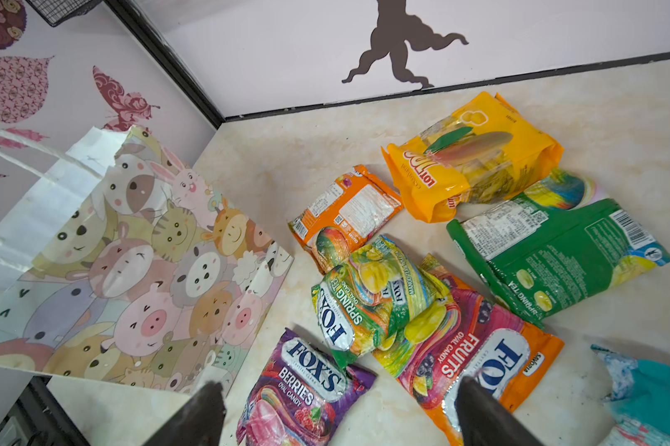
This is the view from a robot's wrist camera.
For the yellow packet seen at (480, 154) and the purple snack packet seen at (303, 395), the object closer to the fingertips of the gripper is the purple snack packet.
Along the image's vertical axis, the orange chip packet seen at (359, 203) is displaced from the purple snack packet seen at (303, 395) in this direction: up.
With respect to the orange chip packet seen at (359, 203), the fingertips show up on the left side of the frame.
